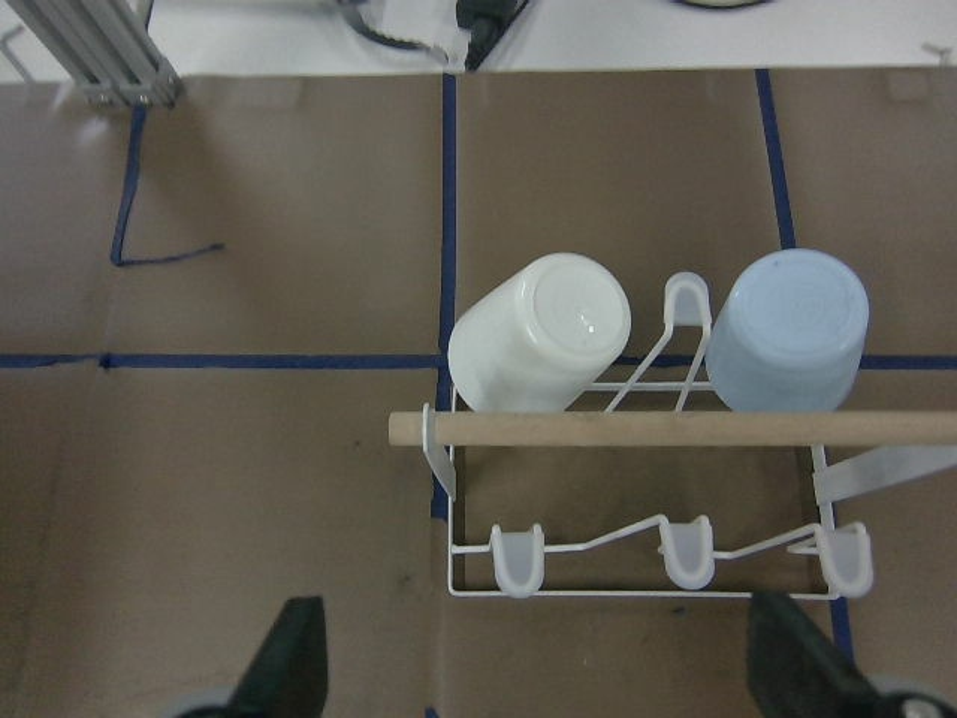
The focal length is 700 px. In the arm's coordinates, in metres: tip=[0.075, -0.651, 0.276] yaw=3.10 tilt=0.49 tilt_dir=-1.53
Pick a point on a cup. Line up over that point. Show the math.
Cup: at (540, 337)
Spot straight below the gripper: (526, 625)
Gap right in the picture ~ 0.009 m
Gap up in the picture ~ 0.114 m
Picture right, in the arm's axes = (cos(yaw), sin(yaw)) = (cos(3.10), sin(3.10)) = (-0.999, 0.042)
Picture up, in the arm's axes = (-sin(yaw), cos(yaw)) = (-0.042, -0.999)
Move = gap right * picture right + gap up * picture up = 0.009 * (-0.999, 0.042) + 0.114 * (-0.042, -0.999) = (-0.014, -0.114) m
Target = tip + move = (0.075, -0.651) + (-0.014, -0.114) = (0.061, -0.765) m
Length of the move = sqrt((-0.014)**2 + (-0.114)**2) = 0.115 m
Already lined up (within 0.02 m)? 0.115 >= 0.02, so no
